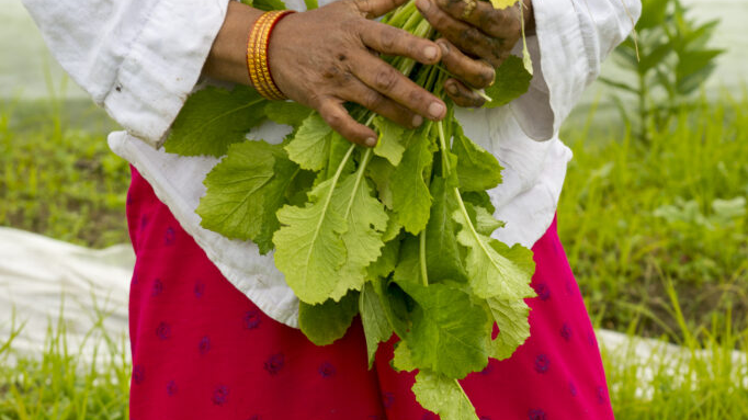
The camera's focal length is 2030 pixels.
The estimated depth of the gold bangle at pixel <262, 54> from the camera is 1.7 metres.
